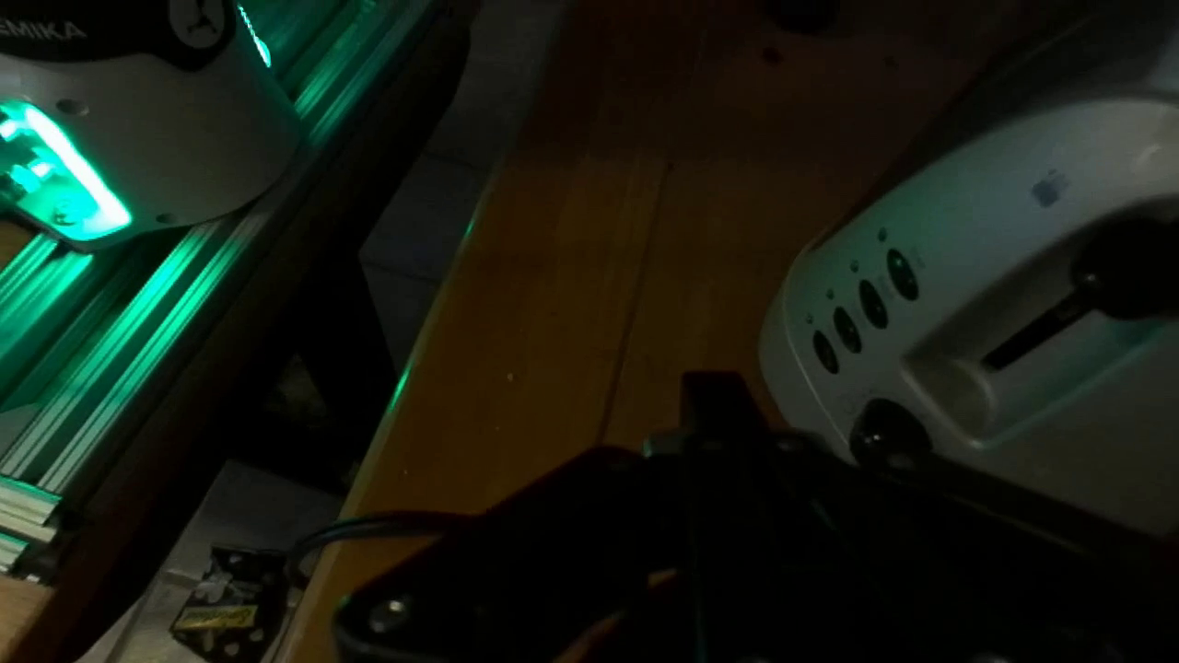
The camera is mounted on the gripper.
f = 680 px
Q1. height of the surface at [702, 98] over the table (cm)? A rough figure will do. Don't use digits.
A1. Zero centimetres.

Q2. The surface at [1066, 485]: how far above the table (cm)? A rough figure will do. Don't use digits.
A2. Nine centimetres.

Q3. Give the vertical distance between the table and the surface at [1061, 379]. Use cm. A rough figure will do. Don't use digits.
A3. Eleven centimetres.

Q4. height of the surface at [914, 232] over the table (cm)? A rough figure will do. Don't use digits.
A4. Eleven centimetres.

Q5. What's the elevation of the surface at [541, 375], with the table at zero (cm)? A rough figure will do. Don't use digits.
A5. Zero centimetres.

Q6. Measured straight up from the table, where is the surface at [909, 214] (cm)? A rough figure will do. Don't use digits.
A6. Eleven centimetres.

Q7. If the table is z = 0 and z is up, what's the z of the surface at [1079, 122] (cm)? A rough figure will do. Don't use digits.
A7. Fifteen centimetres.

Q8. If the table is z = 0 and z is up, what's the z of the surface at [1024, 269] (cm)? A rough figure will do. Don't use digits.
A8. Thirteen centimetres.

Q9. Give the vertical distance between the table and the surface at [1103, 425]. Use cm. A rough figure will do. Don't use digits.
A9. Eleven centimetres.

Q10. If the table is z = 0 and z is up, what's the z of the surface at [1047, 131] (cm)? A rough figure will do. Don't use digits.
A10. Fifteen centimetres.

